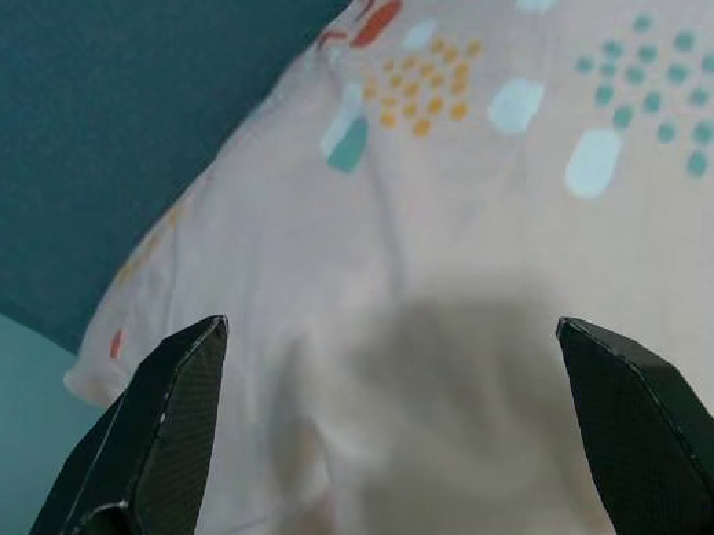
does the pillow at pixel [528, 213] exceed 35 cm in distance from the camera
no
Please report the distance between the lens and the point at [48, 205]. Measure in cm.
35.2 cm
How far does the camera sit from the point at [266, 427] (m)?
0.186 m
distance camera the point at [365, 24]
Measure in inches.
9.7 in
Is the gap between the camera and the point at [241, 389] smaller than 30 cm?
yes
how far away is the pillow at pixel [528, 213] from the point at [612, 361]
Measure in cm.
8.1 cm
